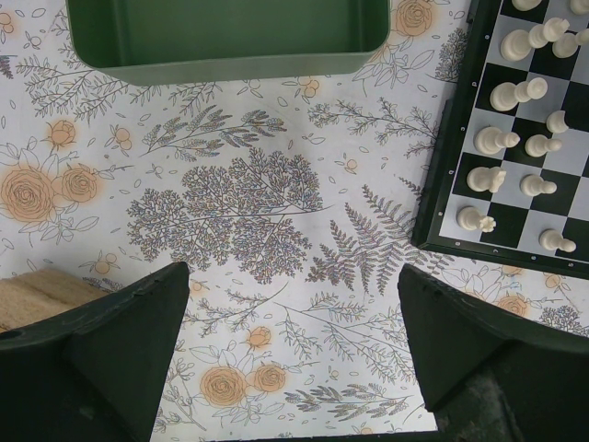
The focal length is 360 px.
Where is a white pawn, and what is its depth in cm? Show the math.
Location: (508, 96)
Edge pixels: (490, 102), (546, 81)
Apparent span = √((546 − 490)² + (102 − 81)²) = 60 px
Physical span ≈ 3.8 cm
Depth = focal length × physical span / apparent span = 360 × 3.8 / 60 = 22.8 cm
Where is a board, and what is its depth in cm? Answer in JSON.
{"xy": [522, 216], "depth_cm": 27.3}
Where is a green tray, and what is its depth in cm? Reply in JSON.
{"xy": [142, 41], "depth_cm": 25.6}
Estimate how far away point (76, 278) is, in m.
0.286
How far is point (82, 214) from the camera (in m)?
0.279
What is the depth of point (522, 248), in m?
0.278
